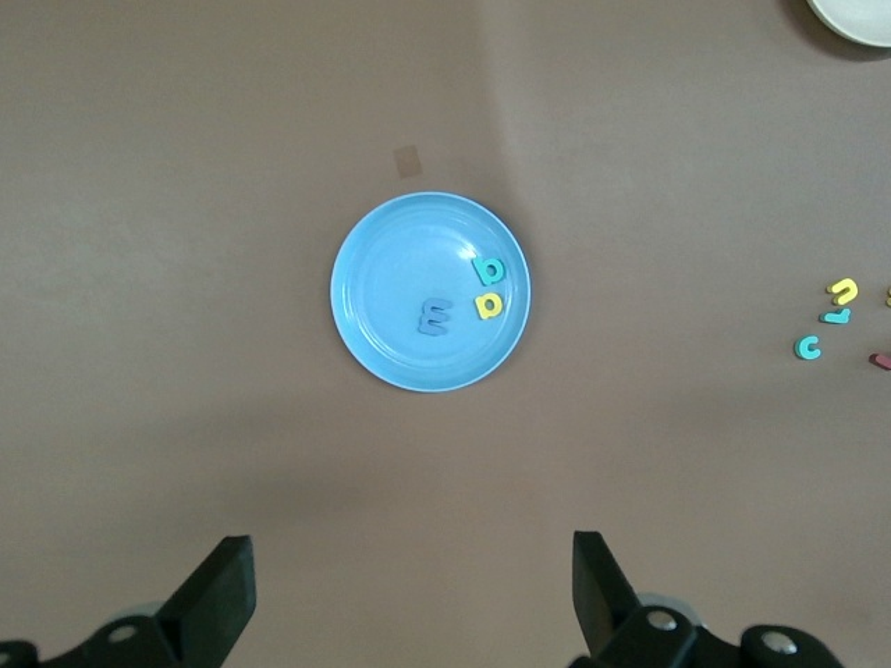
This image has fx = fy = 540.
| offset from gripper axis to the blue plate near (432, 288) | 9 millimetres left, then 80 millimetres up |
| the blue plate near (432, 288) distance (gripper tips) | 405 millimetres |
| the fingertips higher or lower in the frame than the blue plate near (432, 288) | lower |
